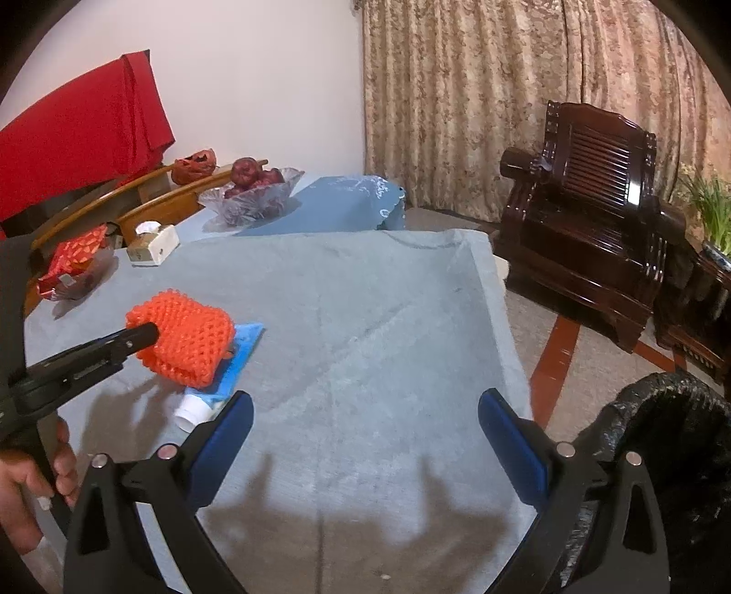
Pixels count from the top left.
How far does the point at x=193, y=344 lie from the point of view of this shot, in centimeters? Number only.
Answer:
19.3
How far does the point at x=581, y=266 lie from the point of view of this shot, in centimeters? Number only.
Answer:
85.7
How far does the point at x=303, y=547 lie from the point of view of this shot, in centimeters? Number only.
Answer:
11.9
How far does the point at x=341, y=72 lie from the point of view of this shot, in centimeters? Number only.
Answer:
167.5
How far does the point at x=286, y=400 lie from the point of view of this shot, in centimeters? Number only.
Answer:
21.0
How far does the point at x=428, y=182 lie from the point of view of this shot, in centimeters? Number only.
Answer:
203.9
